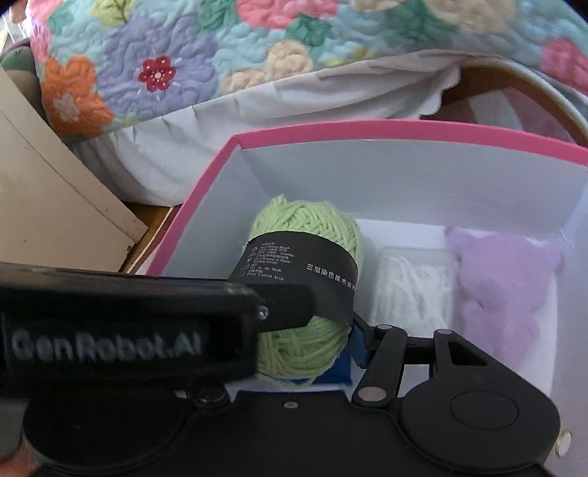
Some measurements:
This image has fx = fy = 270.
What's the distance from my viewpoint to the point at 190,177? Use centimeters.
Approximately 31.9cm.
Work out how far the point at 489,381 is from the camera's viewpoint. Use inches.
Approximately 2.0in.
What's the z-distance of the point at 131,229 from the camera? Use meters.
Approximately 0.347m.
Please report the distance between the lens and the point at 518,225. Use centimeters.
Approximately 15.9cm.
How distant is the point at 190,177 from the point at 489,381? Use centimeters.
Approximately 34.6cm.
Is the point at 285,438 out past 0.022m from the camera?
Yes.
